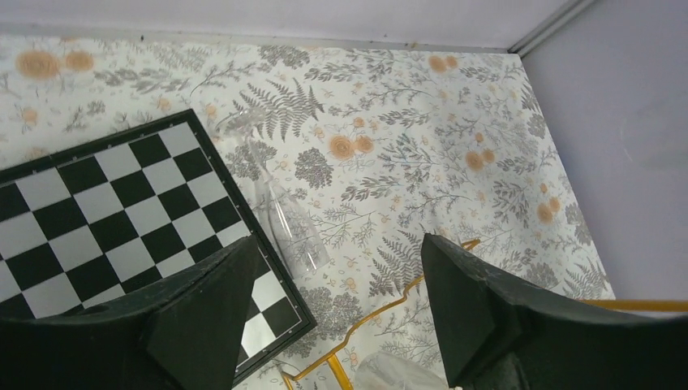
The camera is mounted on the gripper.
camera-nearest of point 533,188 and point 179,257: point 179,257
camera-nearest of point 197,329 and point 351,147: point 197,329
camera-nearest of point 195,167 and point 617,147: point 195,167
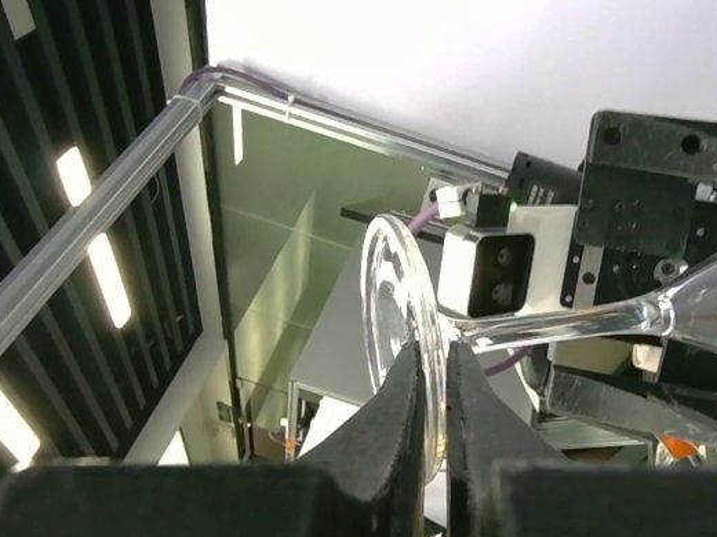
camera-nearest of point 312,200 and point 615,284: point 615,284
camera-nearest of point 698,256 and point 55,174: point 698,256
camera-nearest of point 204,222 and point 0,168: point 0,168
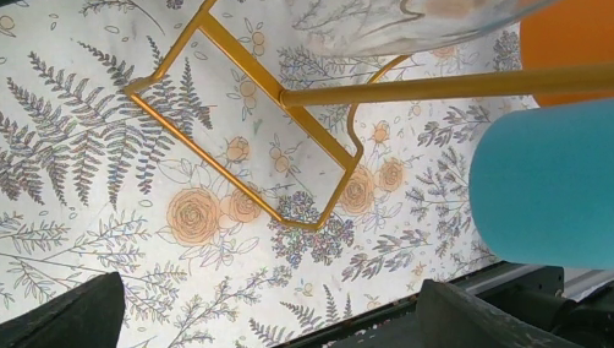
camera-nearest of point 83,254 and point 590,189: point 590,189
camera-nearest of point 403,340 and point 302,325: point 302,325
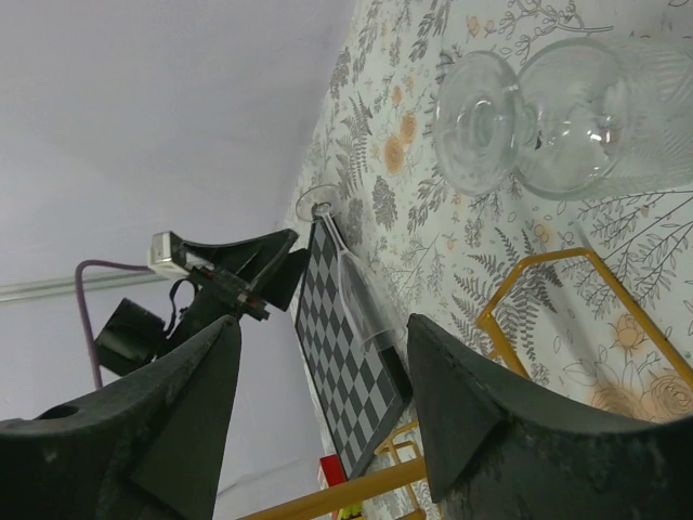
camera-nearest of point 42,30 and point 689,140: point 689,140
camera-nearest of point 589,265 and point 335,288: point 589,265
